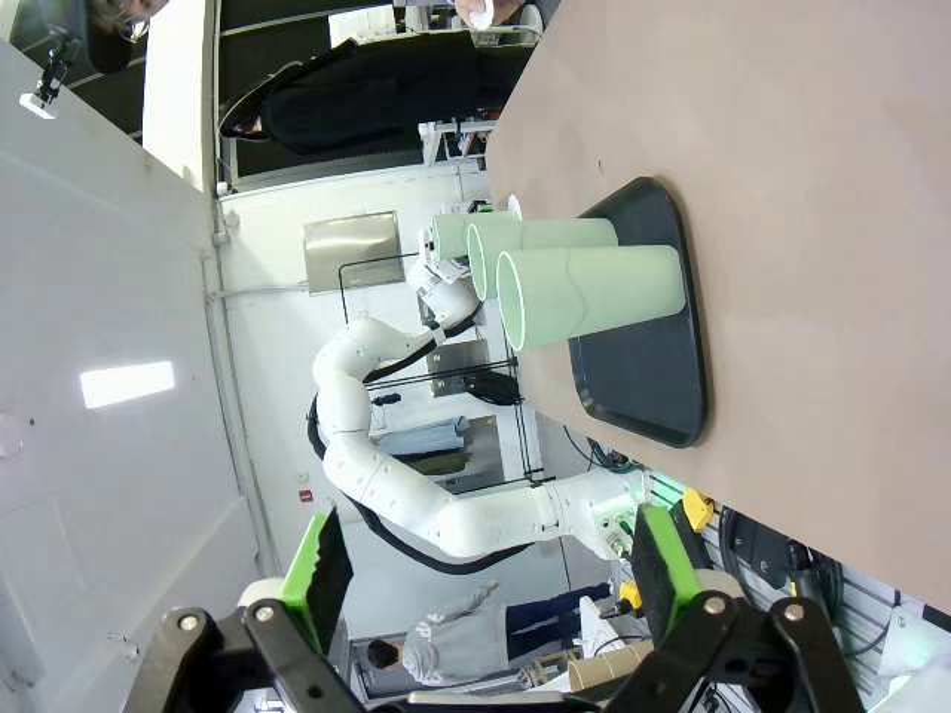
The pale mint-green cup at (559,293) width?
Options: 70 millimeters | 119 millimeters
70 millimeters
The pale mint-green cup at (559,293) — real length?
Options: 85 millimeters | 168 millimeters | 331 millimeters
168 millimeters
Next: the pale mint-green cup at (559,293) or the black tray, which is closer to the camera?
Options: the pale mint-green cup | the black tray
the pale mint-green cup
